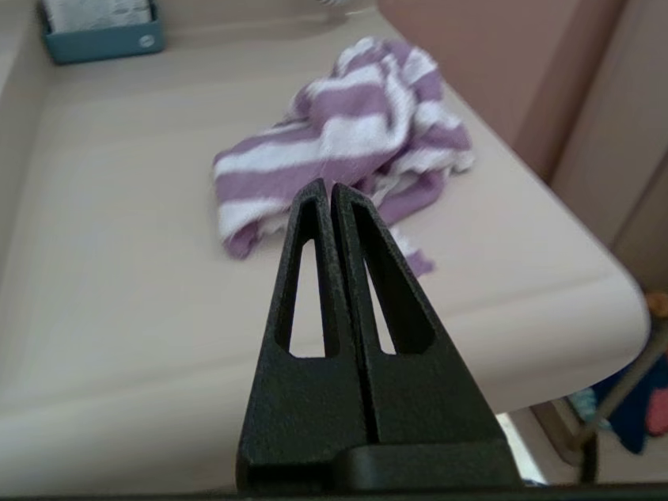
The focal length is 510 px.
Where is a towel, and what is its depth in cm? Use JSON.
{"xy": [342, 140], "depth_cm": 30.8}
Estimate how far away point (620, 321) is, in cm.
29.6
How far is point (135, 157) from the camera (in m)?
0.385
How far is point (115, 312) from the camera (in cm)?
29.1
